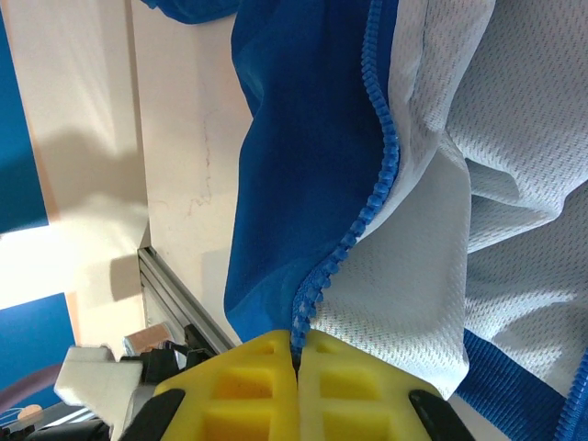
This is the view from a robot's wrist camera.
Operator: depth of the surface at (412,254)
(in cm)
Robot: 12.3 centimetres
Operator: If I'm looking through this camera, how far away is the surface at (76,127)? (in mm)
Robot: 519 millimetres
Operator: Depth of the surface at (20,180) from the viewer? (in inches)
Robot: 19.6 inches
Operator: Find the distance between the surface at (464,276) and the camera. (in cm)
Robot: 12.5 centimetres
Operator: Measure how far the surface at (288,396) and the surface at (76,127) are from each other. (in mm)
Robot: 577 millimetres
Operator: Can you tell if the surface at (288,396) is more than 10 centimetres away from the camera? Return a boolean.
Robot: false
